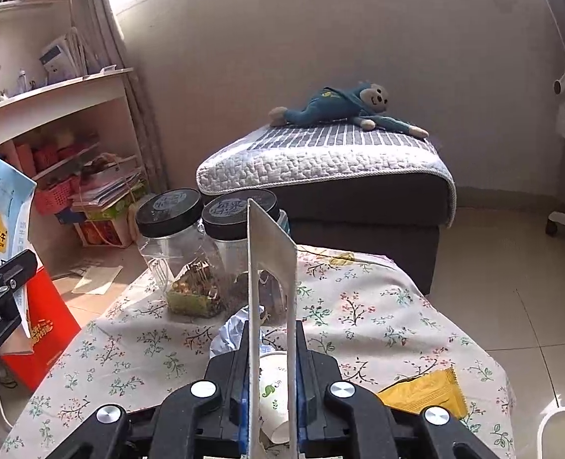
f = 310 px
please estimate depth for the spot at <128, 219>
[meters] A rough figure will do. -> 1.18 meters
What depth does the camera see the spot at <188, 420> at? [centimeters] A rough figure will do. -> 6 centimeters
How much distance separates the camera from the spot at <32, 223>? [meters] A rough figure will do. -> 1.03 meters
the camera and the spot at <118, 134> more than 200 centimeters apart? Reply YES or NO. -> NO
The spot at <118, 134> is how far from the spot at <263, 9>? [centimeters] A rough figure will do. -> 82 centimeters
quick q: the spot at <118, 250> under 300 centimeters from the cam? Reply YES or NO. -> YES
